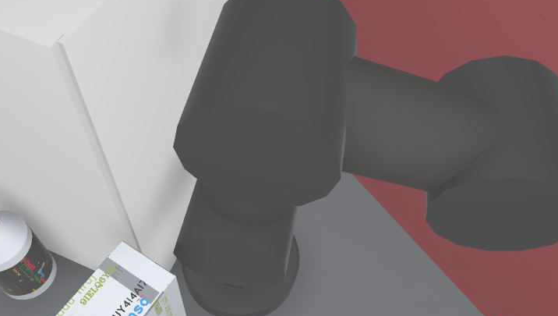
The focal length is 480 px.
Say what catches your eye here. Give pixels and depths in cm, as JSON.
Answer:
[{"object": "bottle", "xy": [7, 251], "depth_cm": 48.0}]

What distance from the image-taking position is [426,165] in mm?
346

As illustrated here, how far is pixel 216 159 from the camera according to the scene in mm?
314

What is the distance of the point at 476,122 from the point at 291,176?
141 mm

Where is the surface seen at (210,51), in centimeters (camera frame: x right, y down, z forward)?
(-4.6, -7.1, 32.2)

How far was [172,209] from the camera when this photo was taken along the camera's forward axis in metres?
0.522

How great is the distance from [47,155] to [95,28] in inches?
5.27

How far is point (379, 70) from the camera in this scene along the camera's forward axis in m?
0.336

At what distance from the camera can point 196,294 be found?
54.9 centimetres

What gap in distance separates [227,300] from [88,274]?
0.180m

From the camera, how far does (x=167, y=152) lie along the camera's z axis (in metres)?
0.449

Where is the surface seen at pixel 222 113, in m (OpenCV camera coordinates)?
(-0.032, -0.025, 0.274)

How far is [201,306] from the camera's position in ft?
1.856

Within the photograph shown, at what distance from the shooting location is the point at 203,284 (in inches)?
21.81
